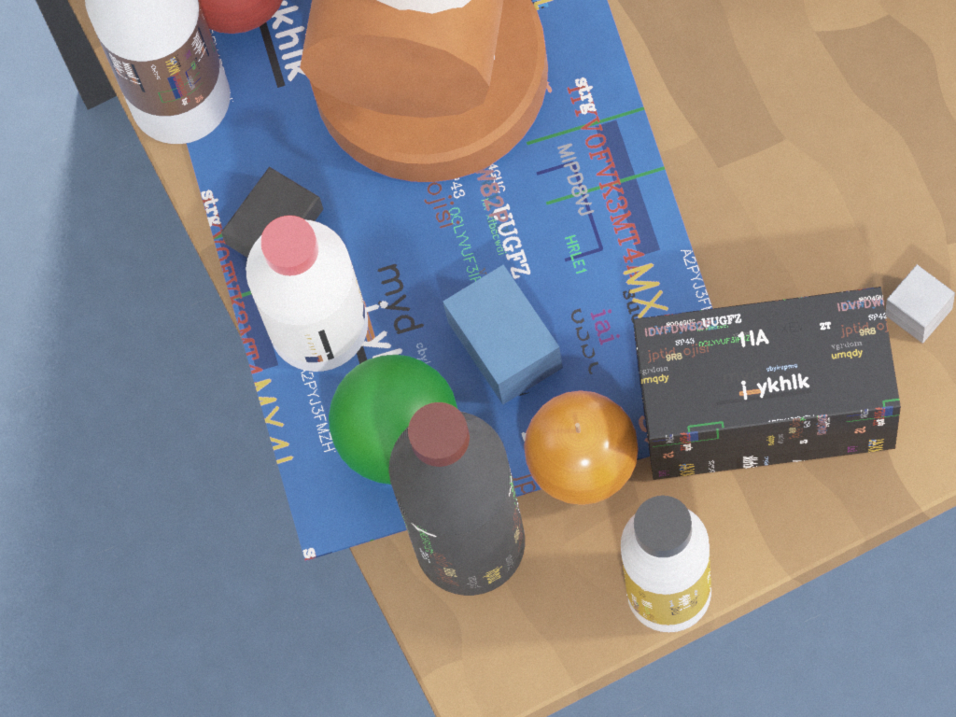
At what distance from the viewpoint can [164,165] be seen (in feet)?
6.28

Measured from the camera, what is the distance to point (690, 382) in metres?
1.76

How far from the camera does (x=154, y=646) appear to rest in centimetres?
253.1

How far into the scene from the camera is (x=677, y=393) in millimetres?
1758

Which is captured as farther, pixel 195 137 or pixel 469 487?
pixel 195 137

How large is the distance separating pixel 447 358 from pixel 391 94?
0.16 meters

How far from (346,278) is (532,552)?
0.19 metres

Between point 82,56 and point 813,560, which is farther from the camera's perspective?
point 82,56

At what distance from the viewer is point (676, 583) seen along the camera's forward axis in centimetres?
170.6

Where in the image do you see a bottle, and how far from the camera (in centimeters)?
[307, 294], 176.6 centimeters

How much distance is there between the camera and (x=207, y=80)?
186.5 cm

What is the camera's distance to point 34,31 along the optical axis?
2.72 m

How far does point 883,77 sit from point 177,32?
16.37 inches

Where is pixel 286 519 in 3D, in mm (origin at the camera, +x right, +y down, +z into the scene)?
(-151, 127, 2558)

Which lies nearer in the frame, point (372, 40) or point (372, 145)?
point (372, 40)

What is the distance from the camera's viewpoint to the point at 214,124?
191.1cm

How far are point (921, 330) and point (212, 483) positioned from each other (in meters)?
0.89

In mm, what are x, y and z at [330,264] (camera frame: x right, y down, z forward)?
(-81, -51, 1768)
